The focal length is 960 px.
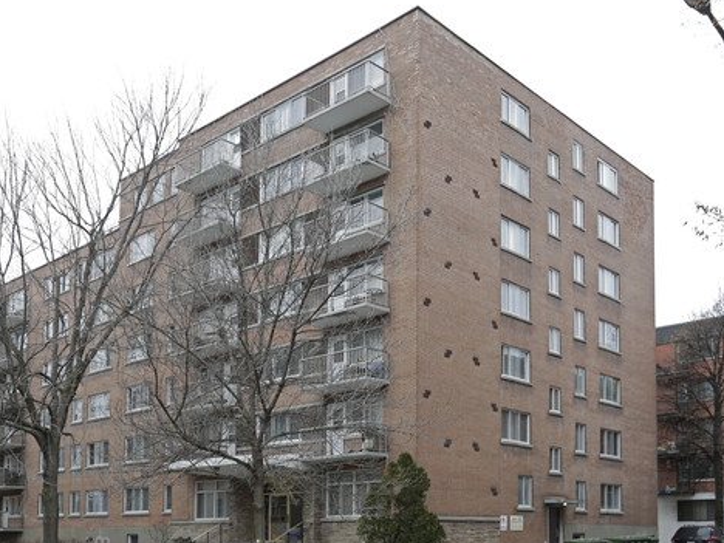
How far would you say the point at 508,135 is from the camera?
37720 mm

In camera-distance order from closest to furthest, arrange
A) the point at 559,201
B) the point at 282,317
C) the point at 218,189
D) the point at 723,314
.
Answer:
the point at 282,317, the point at 218,189, the point at 559,201, the point at 723,314

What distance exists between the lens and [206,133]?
43.4m

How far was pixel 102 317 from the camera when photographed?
4220cm

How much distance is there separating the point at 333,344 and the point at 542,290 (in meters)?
10.2

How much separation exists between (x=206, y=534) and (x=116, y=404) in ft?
34.0

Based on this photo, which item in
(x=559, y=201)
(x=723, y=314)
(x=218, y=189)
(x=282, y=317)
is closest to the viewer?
(x=282, y=317)

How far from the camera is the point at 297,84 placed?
37593 millimetres

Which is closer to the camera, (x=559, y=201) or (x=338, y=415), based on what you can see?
(x=338, y=415)

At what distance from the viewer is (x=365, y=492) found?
31.1m

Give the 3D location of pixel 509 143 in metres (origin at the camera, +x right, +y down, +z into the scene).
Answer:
(5.75, -5.00, 37.78)

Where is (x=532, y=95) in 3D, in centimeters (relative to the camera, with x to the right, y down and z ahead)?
(702, -725, 3996)

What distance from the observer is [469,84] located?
3558 centimetres

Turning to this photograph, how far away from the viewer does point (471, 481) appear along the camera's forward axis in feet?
106

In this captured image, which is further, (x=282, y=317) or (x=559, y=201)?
(x=559, y=201)

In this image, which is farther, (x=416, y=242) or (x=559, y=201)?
(x=559, y=201)

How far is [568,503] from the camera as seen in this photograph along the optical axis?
3781 centimetres

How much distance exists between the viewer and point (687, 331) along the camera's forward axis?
56824 mm

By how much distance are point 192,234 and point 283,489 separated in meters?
8.40

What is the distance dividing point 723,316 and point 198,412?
35753mm

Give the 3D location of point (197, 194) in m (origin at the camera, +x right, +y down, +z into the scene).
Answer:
(-6.22, -2.92, 35.95)

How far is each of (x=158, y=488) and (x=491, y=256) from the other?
59.8 feet

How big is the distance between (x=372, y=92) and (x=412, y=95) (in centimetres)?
139
